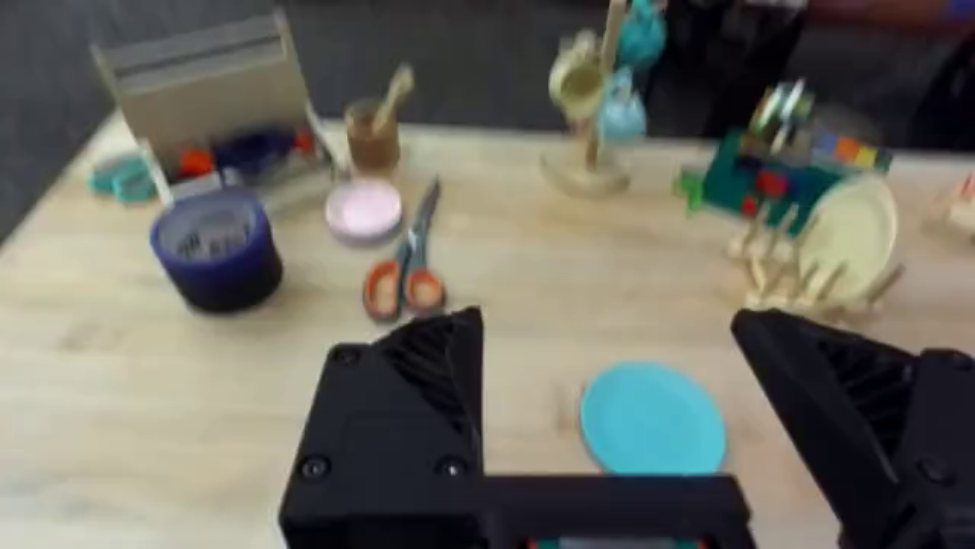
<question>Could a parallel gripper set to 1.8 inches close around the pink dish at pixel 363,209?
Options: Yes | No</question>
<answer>No</answer>
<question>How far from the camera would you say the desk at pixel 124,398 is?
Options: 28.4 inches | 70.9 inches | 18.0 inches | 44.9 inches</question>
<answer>18.0 inches</answer>
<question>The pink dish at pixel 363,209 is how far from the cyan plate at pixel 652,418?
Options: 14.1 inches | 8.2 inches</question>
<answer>14.1 inches</answer>
